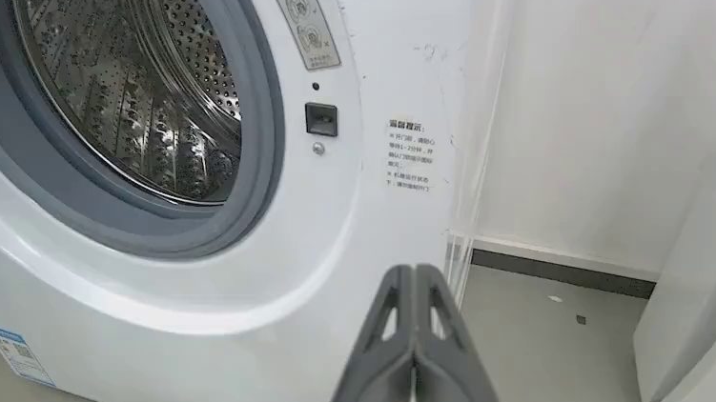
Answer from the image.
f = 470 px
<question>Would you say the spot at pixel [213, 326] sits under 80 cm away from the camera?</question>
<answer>yep</answer>
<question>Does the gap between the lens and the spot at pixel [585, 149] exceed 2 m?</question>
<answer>nope</answer>
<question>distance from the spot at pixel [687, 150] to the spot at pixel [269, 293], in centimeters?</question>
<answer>68.1</answer>
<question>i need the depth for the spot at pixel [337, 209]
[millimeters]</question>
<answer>373</answer>
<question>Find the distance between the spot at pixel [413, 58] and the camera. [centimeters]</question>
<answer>27.9</answer>
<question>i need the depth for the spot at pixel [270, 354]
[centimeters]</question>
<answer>46.5</answer>
